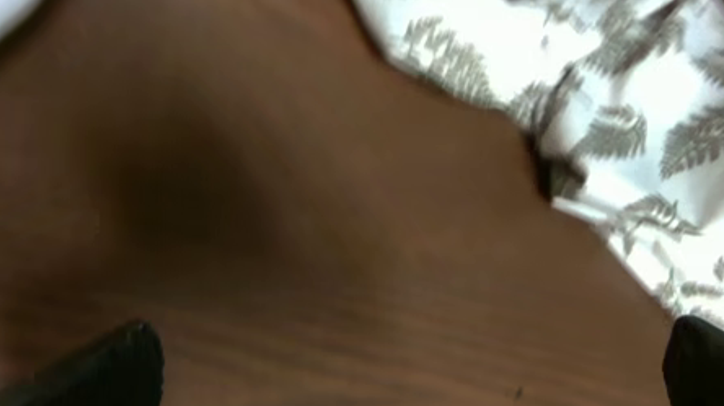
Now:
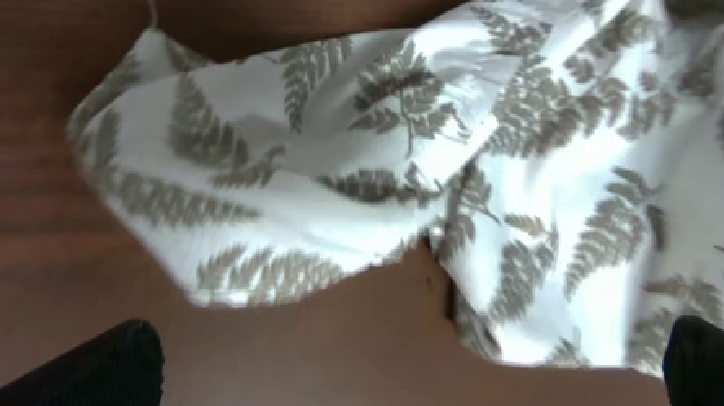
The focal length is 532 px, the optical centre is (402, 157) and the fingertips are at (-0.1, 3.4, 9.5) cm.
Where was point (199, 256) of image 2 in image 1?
[410, 18]
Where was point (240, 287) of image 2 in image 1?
[430, 50]
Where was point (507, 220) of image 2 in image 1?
[599, 108]
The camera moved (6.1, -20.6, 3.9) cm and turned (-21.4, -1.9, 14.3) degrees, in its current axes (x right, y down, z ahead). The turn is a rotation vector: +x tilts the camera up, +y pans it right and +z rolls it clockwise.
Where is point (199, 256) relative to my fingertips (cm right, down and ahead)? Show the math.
Same point in image 1: (410, 18)
Lens distortion: small
Without the rotation = (410, 18) rotated by (21.4, 1.9, -14.3) degrees = (361, -227)
Shift in y = -227 − 256 = -483 px
Pixels from centre = -227 − 157 = -384 px
Depth = (focal length × move down − pixels from centre × move ahead) / shift = (532 × (-20.6) − (-384) × 3.9) / (-483) = (-10959.2 − (-1497.6)) / (-483) = -9461.6 / (-483) = 19.6 cm
Right of the camera = (x − centre x) × depth / focal length = (199 − 402) × 19.6 / 532 = -7.5 cm
Down from the camera = (y − centre y) × depth / focal length = (256 − 157) × 19.6 / 532 = 3.6 cm
From the fingertips = (right, down, depth) − fingertips = (-7.5, 3.6, 19.6) − (-0.1, 3.4, 9.5) = (-7.4, 0.2, 10.1) cm
Between the fingers? no
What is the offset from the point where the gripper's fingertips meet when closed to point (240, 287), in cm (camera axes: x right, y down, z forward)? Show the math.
Same point in image 1: (430, 50)
Lens distortion: small
Without the rotation = (430, 50) rotated by (21.4, 1.9, -14.3) degrees = (394, -191)
Shift in y = -191 − 287 = -478 px
Pixels from centre = -191 − 157 = -348 px
Depth = (focal length × move down − pixels from centre × move ahead) / shift = (532 × (-20.6) − (-348) × 3.9) / (-478) = (-10959.2 − (-1357.2)) / (-478) = -9602 / (-478) = 20.1 cm
Right of the camera = (x − centre x) × depth / focal length = (240 − 402) × 20.1 / 532 = -6.1 cm
Down from the camera = (y − centre y) × depth / focal length = (287 − 157) × 20.1 / 532 = 4.9 cm
From the fingertips = (right, down, depth) − fingertips = (-6.1, 4.9, 20.1) − (-0.1, 3.4, 9.5) = (-6.0, 1.5, 10.6) cm
Between the fingers? no
